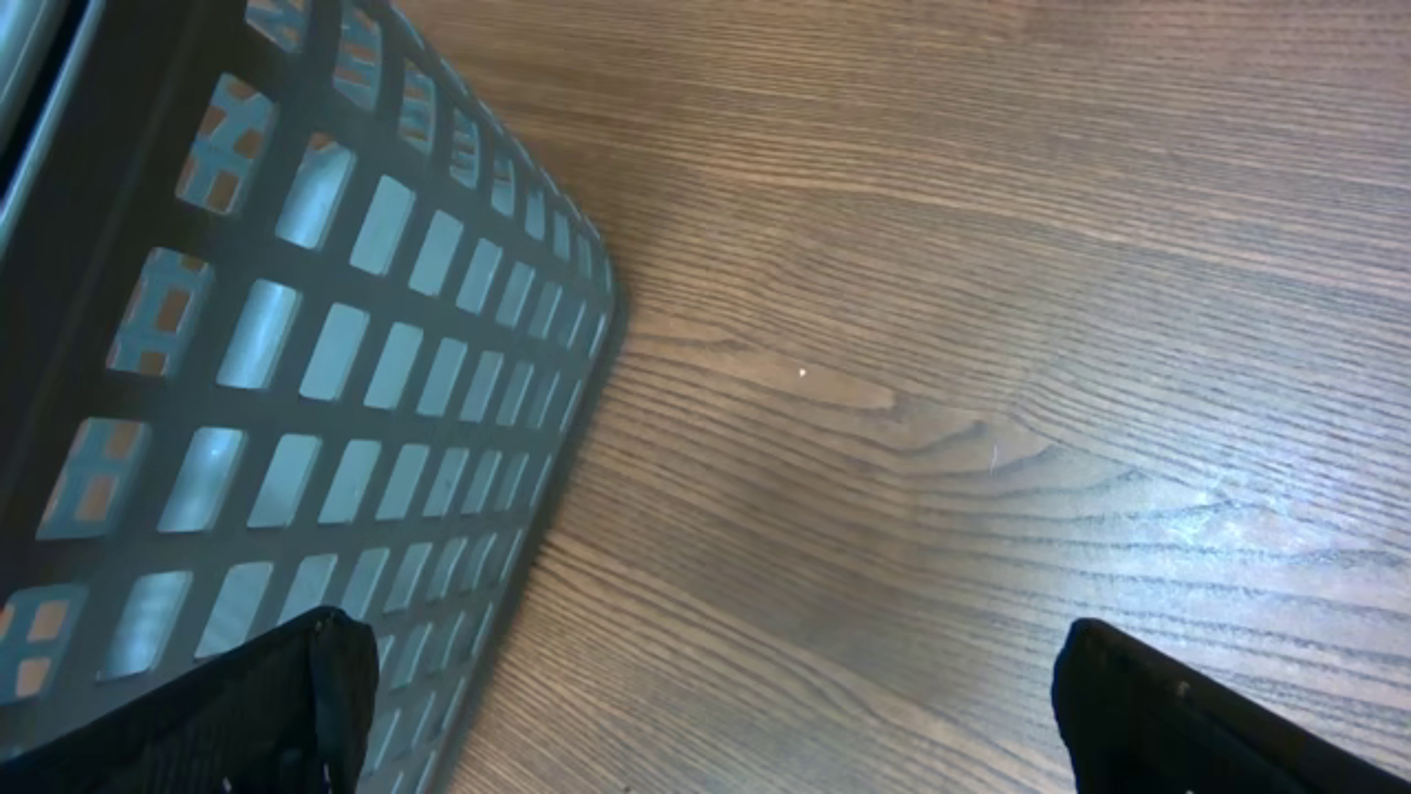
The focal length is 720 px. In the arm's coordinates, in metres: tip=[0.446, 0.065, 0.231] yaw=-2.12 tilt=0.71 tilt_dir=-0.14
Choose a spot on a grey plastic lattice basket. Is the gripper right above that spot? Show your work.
Grey plastic lattice basket: pixel (316, 318)
Where the gripper would land: (875, 568)
Offset right in the image ≈ -0.116 m
Offset up in the image ≈ 0.067 m
Image right, in the arm's axes = (cos(yaw), sin(yaw)) = (cos(-2.12), sin(-2.12)) = (-0.522, -0.853)
Image up, in the arm's axes = (-sin(yaw), cos(yaw)) = (0.853, -0.522)
Move = offset right × image right + offset up × image up = -0.116 × (-0.522, -0.853) + 0.067 × (0.853, -0.522) = (0.118, 0.064) m
Goal = tip + move = (0.446, 0.065) + (0.118, 0.064) = (0.564, 0.129) m
Distance to move = √(0.118² + 0.064²) = 0.134 m
Lined up (within 0.02 m)? 0.134 ≥ 0.02, so no
